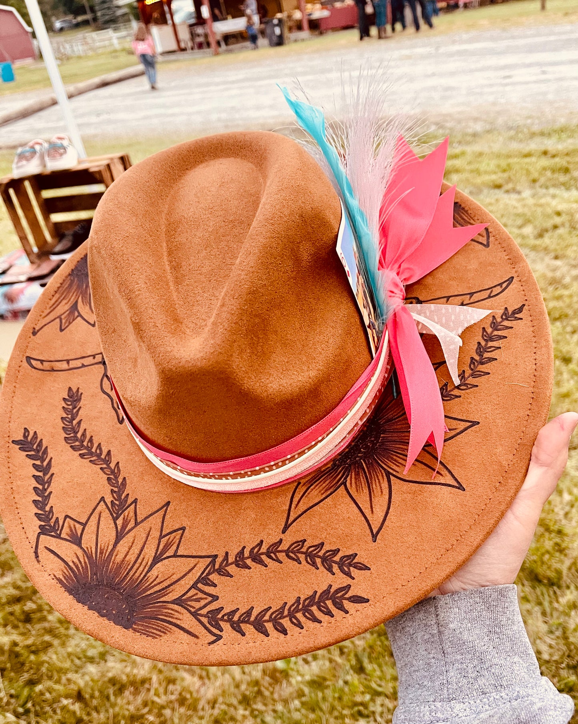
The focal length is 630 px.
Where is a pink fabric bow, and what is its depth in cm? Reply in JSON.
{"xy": [408, 263], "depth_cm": 45.3}
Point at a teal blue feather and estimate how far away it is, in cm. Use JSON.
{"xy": [349, 199], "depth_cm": 40.9}
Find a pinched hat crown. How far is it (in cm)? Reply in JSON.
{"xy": [225, 295], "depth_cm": 34.5}
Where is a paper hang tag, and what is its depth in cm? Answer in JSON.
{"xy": [359, 281], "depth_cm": 38.9}
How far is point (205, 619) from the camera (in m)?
0.368
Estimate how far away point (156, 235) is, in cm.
38.9
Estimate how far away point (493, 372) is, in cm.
41.3
